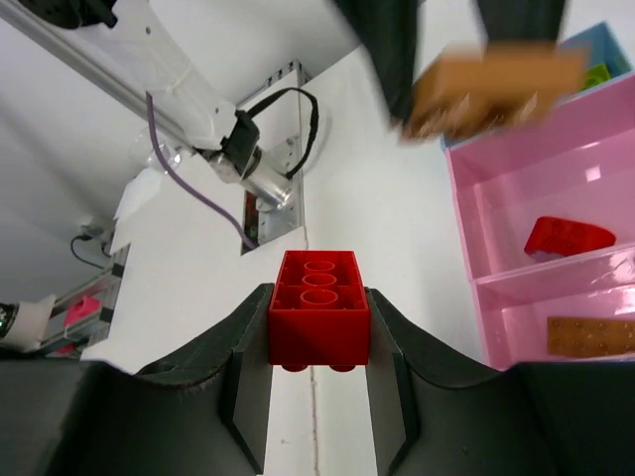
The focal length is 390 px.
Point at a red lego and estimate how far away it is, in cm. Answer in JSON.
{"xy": [318, 307], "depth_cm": 12.4}
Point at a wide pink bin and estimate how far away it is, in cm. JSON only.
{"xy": [566, 168], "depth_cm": 38.9}
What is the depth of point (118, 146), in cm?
102.3
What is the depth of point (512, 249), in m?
0.388
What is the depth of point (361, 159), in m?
0.579
